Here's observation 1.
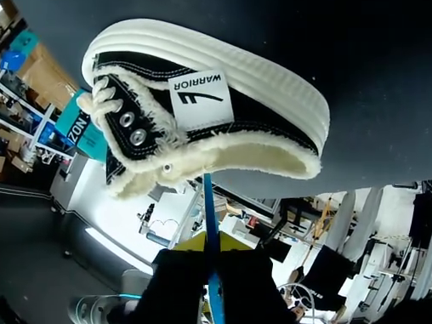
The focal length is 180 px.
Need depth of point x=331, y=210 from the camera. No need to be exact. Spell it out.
Two hundred thirty-three centimetres

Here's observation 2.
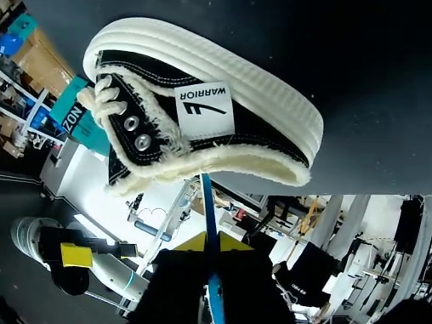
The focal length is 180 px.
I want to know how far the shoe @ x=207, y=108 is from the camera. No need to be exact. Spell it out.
Ten centimetres

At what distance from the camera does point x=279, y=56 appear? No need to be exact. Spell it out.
Nine centimetres

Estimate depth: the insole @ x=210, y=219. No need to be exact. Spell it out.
Nine centimetres

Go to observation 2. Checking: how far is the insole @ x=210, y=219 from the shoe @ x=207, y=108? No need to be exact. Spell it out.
Six centimetres

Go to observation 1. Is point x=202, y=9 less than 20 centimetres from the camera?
Yes

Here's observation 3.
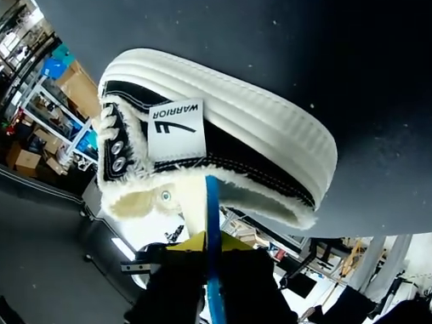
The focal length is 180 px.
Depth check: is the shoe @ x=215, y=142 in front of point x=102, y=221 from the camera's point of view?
Yes

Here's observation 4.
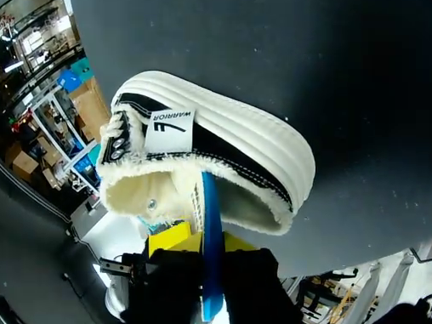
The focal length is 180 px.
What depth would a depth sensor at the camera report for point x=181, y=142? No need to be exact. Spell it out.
Eleven centimetres

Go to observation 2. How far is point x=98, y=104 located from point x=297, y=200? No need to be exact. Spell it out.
Two hundred fifteen centimetres

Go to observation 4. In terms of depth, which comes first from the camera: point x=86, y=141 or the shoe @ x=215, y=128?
The shoe @ x=215, y=128

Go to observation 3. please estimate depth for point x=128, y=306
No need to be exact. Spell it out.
Two hundred twenty-four centimetres

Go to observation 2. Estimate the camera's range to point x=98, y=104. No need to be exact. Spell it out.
Twelve centimetres

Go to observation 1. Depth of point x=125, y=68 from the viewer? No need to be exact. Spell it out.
Eleven centimetres

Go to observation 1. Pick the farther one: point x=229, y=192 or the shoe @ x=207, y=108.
Point x=229, y=192

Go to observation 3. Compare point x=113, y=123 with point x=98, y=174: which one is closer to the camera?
Point x=98, y=174

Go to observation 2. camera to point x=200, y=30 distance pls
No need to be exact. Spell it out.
Ten centimetres

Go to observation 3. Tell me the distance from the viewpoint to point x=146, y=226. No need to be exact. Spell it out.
Three hundred seventeen centimetres

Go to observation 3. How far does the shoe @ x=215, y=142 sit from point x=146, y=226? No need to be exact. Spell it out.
Three hundred sixty centimetres

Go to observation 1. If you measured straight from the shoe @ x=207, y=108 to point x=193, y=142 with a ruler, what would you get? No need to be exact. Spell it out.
Two centimetres

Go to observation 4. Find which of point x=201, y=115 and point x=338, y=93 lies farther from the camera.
Point x=201, y=115

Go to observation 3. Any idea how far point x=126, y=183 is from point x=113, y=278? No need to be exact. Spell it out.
Three hundred eighty-five centimetres

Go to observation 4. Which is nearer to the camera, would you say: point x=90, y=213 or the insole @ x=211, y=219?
The insole @ x=211, y=219

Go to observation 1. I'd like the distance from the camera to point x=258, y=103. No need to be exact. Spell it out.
Ten centimetres

